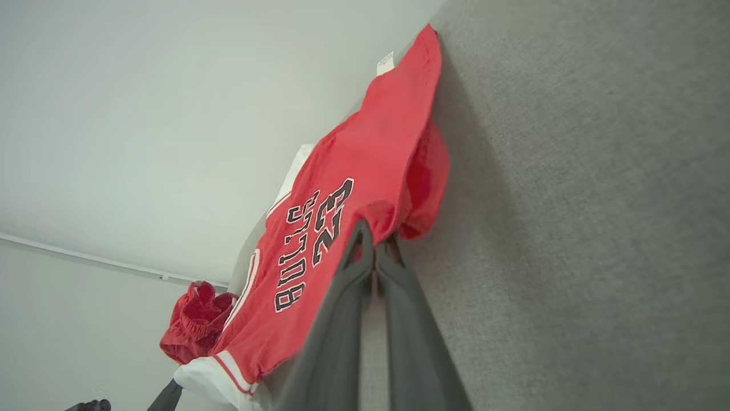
Query: Is pixel (361, 29) further back in the scene than pixel (552, 152)?
A. Yes
B. No
Result: A.
Query: Is pixel (132, 40) further back in the scene than pixel (146, 252)?
A. No
B. Yes
Result: A.
Query: Is pixel (112, 262) further back in the scene than pixel (527, 47)?
A. No
B. Yes
Result: B.
Query: What's the as-the-crow-flies distance from pixel (146, 252) to pixel (112, 262)?
A. 0.166 m
B. 0.329 m
C. 0.118 m
D. 0.234 m
Result: D.
Query: Estimate how far from the lens pixel (485, 317) is.
A. 0.147 m
B. 0.346 m
C. 0.225 m
D. 0.530 m
Result: A.
Query: Can you measure pixel (527, 47) to pixel (361, 29)?
A. 0.086 m
B. 0.363 m
C. 0.177 m
Result: B.
